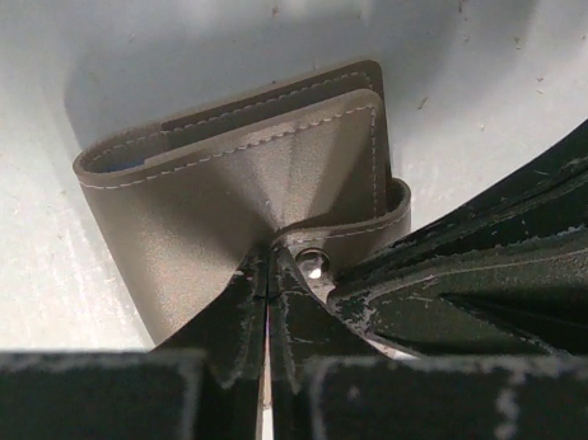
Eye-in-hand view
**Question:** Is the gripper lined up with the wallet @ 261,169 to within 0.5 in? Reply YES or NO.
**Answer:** NO

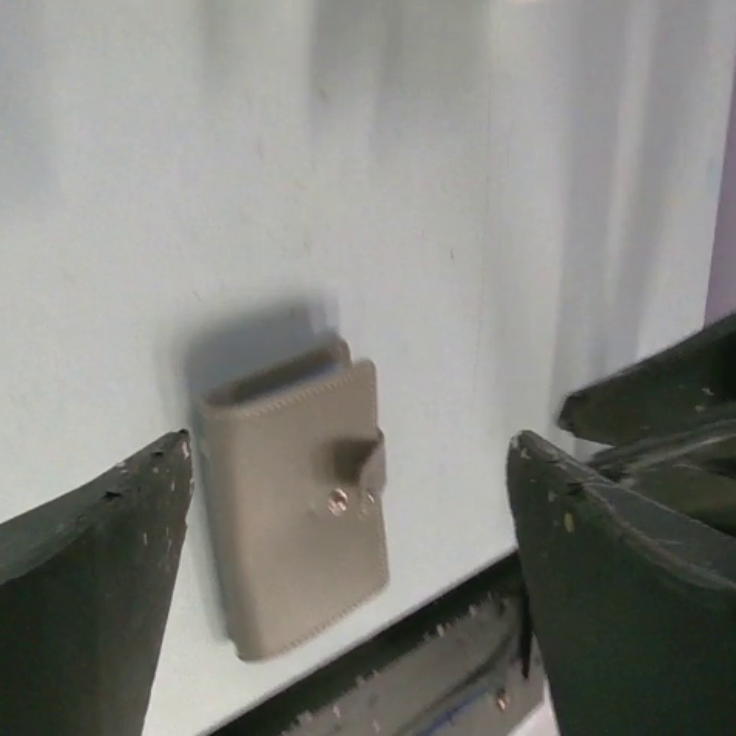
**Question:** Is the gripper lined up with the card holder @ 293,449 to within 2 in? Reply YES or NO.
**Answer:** NO

